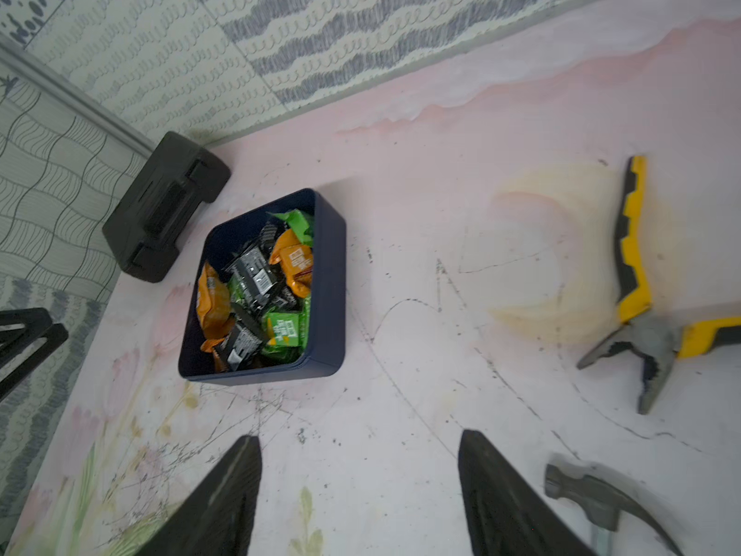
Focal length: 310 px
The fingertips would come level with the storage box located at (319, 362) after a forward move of 16.1 centimetres.
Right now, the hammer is 18.4 centimetres from the gripper tips.
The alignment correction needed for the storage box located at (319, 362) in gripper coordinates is 3.6 centimetres to the left and 11.0 centimetres down.
